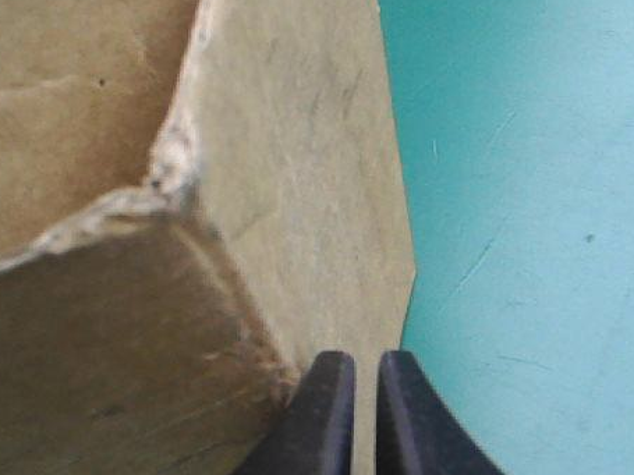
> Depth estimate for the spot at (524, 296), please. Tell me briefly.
Depth: 25.0 cm.
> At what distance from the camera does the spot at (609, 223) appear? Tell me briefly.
About 25.6 cm.
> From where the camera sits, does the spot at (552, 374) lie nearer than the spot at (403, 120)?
yep
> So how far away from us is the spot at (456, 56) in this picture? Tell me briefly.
Approximately 31.5 cm.
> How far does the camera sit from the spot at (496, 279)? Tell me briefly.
25.7 cm.
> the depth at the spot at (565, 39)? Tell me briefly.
Around 30.4 cm.
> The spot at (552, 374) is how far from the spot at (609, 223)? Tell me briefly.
It comes to 6.4 cm.
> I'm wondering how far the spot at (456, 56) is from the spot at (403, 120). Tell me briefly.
They're about 4.3 cm apart.
